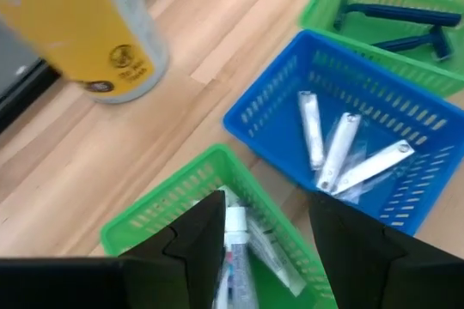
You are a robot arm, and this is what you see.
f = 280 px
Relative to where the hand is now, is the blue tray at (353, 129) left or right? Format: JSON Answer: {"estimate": "right"}
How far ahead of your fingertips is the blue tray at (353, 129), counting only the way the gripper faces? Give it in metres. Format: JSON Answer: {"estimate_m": 0.146}
